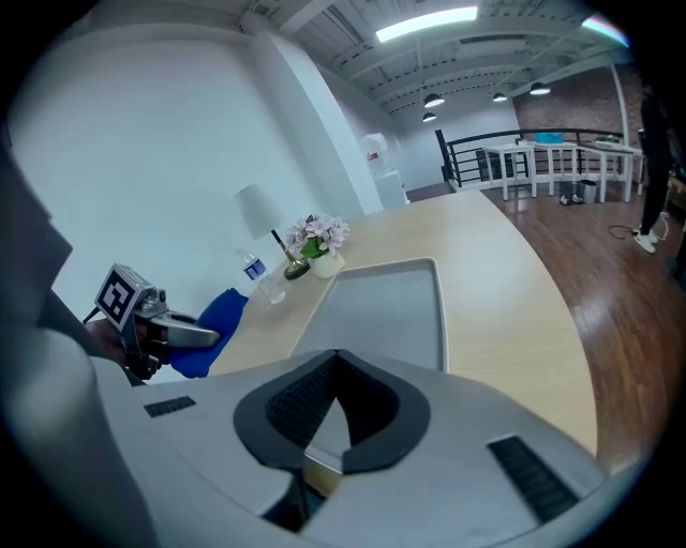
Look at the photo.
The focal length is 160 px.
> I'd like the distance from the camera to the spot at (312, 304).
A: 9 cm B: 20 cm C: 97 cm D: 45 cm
D
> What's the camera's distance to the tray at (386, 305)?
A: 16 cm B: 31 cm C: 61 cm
B
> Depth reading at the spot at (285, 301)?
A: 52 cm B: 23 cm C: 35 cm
A
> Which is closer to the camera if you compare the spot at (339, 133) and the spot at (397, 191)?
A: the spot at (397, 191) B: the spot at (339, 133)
B
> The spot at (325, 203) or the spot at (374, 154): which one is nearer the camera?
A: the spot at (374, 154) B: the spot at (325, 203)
B
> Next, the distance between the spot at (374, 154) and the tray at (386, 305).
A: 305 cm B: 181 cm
B
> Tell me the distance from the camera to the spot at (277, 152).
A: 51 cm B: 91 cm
B
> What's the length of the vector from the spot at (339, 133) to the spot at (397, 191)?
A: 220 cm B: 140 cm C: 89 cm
C
